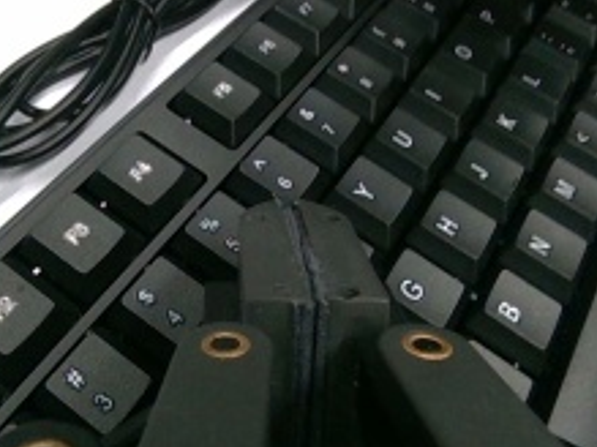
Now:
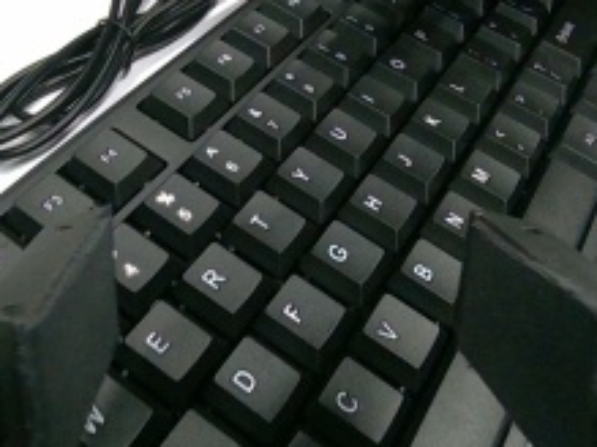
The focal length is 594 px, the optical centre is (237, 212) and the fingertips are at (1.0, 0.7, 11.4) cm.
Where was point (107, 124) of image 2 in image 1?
[135, 128]
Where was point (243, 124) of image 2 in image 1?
[295, 128]
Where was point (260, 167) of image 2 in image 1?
[316, 182]
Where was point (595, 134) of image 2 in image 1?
out of view
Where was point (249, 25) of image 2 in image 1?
[293, 4]
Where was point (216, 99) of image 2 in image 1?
[261, 97]
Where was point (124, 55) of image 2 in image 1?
[146, 37]
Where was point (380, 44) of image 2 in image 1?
[441, 28]
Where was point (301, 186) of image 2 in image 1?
[365, 206]
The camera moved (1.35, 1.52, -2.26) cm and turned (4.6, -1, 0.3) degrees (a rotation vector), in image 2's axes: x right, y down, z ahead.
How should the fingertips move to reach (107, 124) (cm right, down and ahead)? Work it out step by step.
In image 1: (135, 128)
Lens distortion: small
With the camera's turn undone = (135, 128) rotated by (-4.6, 1, -0.3) degrees = (146, 177)
Parallax in y = 177 − 124 = 53 px
Pixels from centre = 177 − 212 = -35 px
Depth = (focal length × move down − pixels from centre × move ahead) / parallax = (594 × 1.52 − (-35) × (-2.26)) / 53 = (902.88 − 79.1) / 53 = 823.78 / 53 = 15.5 cm
Right of the camera = (x − centre x) × depth / focal length = (107 − 237) × 15.5 / 594 = -3.4 cm
Down from the camera = (y − centre y) × depth / focal length = (124 − 212) × 15.5 / 594 = -2.3 cm
Offset = (right, down, depth) − fingertips = (-3.4, -2.3, 15.5) − (1.0, 0.7, 11.4) = (-4.4, -3.0, 4.1) cm
Between the fingers? no
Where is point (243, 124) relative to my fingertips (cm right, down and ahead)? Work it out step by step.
In image 1: (295, 128)
Lens distortion: small
With the camera's turn undone = (295, 128) rotated by (-4.6, 1, -0.3) degrees = (305, 176)
Parallax in x = 305 − 243 = 62 px
Pixels from centre = 305 − 237 = 68 px
Depth = (focal length × move right − pixels from centre × move ahead) / parallax = (594 × 1.35 − 68 × (-2.26)) / 62 = (801.9 − (-153.68)) / 62 = 955.58 / 62 = 15.4 cm
Right of the camera = (x − centre x) × depth / focal length = (243 − 237) × 15.4 / 594 = 0.2 cm
Down from the camera = (y − centre y) × depth / focal length = (124 − 212) × 15.4 / 594 = -2.3 cm
Offset = (right, down, depth) − fingertips = (0.2, -2.3, 15.4) − (1.0, 0.7, 11.4) = (-0.8, -3.0, 4.0) cm
Between the fingers? no
